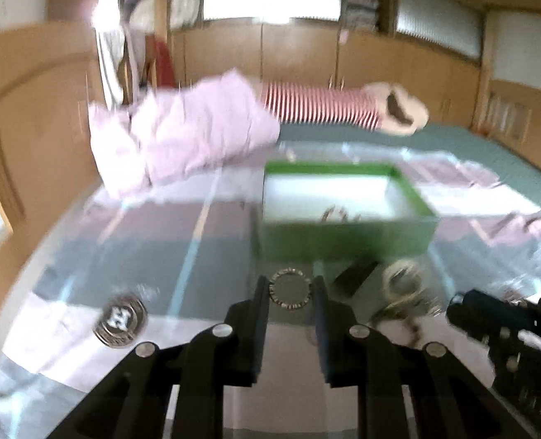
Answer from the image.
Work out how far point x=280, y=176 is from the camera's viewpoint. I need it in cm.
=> 50.6 centimetres
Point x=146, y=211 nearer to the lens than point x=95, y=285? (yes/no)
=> no
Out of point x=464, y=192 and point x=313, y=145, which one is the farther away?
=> point x=313, y=145
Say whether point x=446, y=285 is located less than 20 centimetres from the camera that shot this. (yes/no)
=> no
